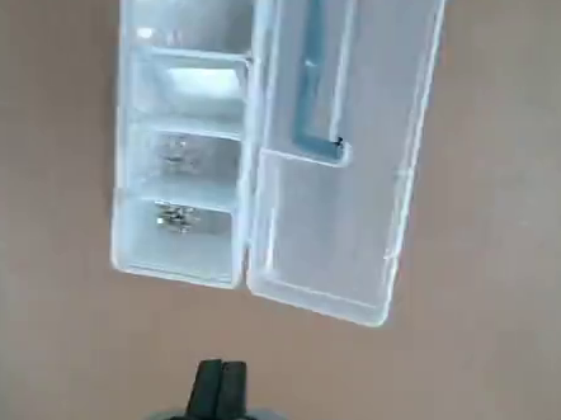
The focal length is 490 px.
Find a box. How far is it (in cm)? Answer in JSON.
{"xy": [277, 107], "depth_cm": 35.8}
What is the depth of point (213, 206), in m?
0.382
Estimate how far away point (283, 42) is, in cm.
34.9
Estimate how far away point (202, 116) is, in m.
0.406
